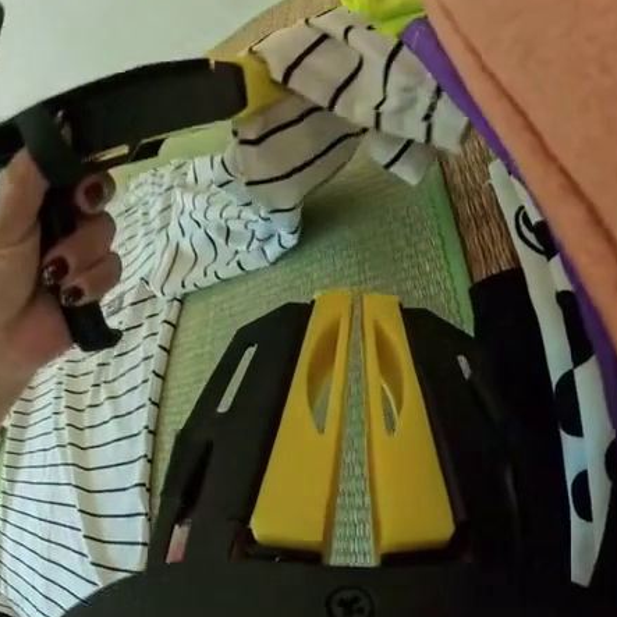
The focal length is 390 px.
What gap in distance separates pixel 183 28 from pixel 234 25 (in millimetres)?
101

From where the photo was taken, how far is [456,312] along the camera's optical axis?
207 millimetres

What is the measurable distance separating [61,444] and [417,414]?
50.3 cm

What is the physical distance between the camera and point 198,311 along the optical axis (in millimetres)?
358

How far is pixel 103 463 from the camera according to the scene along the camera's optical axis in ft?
1.153

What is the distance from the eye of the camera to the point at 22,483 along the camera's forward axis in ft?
1.532

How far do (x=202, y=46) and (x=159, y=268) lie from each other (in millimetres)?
506

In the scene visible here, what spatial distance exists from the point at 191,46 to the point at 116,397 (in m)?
0.654

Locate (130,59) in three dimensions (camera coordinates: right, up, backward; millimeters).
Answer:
(-378, 502, -664)

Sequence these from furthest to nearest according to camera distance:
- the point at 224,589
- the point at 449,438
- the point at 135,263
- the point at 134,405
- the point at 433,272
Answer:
the point at 135,263
the point at 134,405
the point at 433,272
the point at 449,438
the point at 224,589

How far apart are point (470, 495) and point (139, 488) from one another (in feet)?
1.066

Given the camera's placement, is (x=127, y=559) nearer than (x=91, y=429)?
Yes

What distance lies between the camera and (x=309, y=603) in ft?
0.148

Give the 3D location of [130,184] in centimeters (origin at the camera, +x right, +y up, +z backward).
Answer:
(-31.8, 21.5, -63.4)

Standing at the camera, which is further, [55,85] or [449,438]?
[55,85]

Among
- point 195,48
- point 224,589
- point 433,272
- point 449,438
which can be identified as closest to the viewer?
point 224,589

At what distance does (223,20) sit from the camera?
1.963 ft

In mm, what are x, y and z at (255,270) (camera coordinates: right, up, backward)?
(-45, 32, -329)

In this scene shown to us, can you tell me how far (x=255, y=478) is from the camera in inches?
2.69

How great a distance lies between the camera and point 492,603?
42mm

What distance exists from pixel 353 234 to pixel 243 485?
0.761ft

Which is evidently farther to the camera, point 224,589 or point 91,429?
point 91,429

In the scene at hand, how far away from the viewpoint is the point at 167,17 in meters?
0.589
